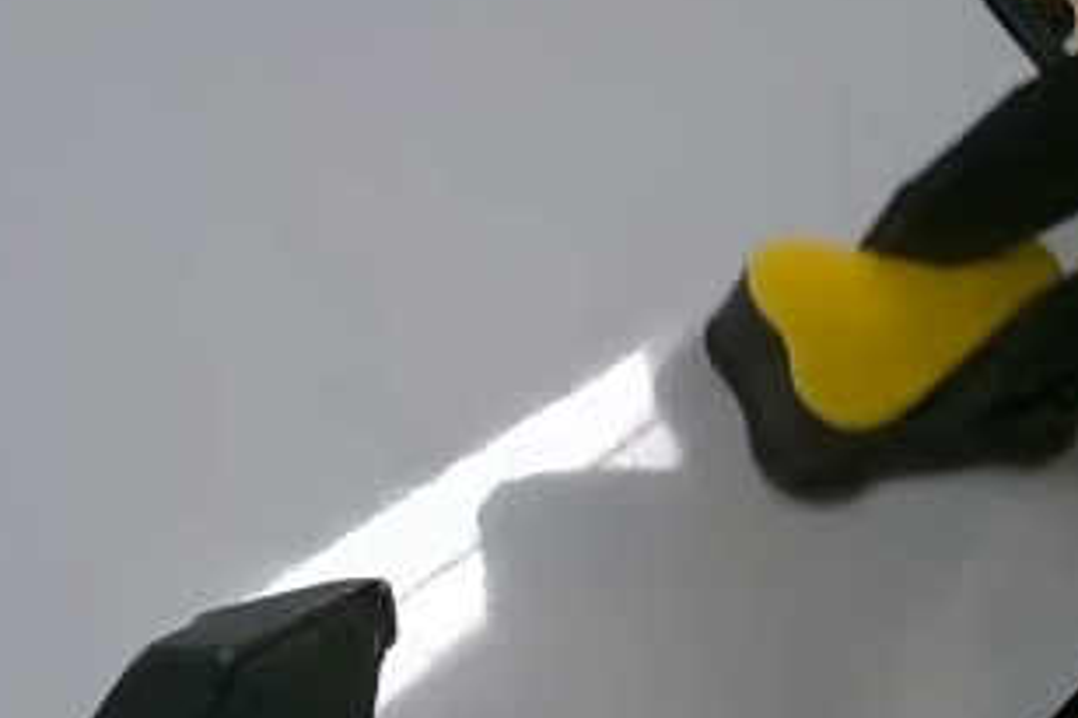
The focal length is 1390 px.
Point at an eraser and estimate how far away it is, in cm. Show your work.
Pixel: (862, 330)
Endpoints: (870, 253), (911, 470)
Apparent size = √((911 − 870)² + (470 − 253)²) = 221 px
Actual size ≈ 3.6 cm
Depth = focal length × actual size ÷ apparent size = 1390 × 3.6 ÷ 221 = 22.6 cm
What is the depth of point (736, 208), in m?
0.234
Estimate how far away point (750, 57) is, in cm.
25.2
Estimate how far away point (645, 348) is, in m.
0.214
